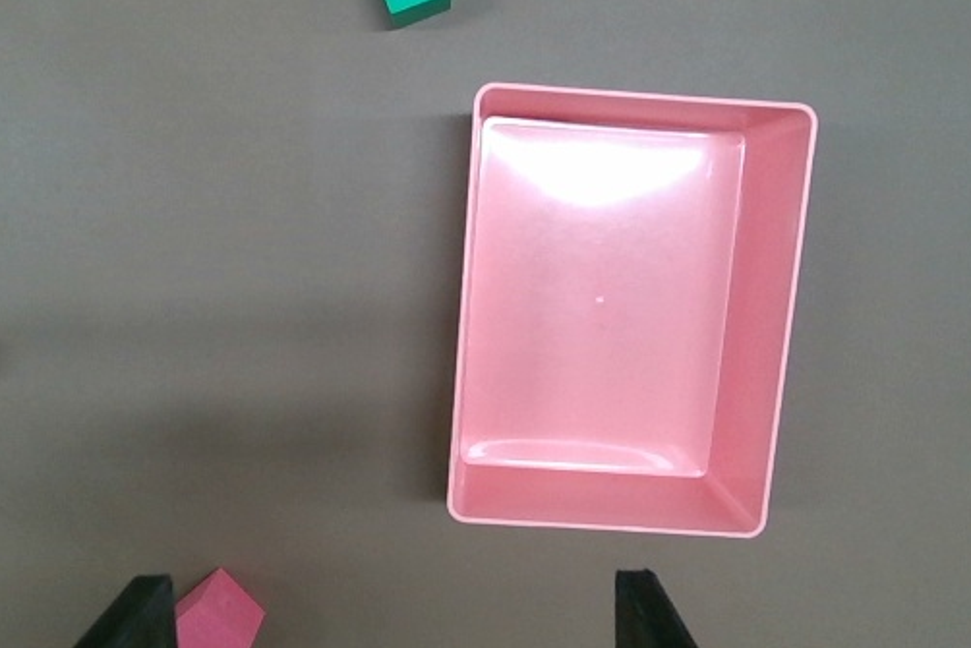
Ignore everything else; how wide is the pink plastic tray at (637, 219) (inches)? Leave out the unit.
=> 10.1
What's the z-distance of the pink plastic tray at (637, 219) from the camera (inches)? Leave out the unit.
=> 24.9
